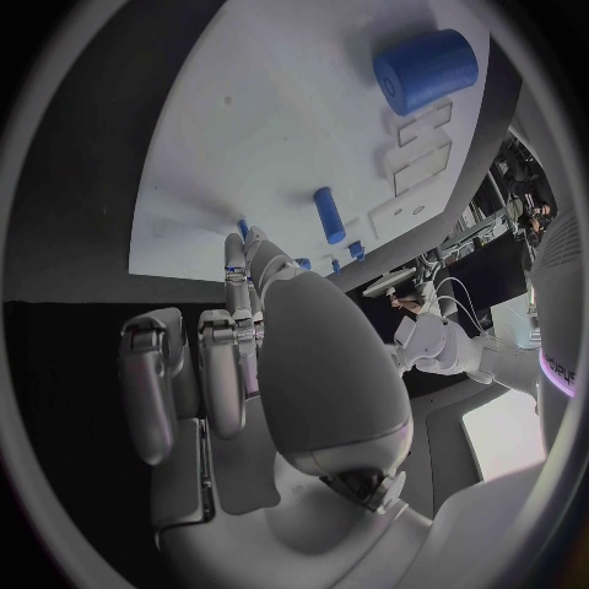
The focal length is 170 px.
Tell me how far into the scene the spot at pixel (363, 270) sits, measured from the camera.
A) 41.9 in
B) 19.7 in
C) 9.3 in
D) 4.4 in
B
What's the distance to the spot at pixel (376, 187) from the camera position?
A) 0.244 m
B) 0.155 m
B
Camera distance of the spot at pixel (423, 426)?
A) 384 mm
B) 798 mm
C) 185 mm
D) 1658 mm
D
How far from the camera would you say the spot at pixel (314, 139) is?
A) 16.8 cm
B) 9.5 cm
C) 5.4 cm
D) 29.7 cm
B
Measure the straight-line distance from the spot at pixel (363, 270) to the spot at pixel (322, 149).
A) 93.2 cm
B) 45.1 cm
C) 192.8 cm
B
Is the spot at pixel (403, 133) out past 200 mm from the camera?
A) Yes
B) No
B
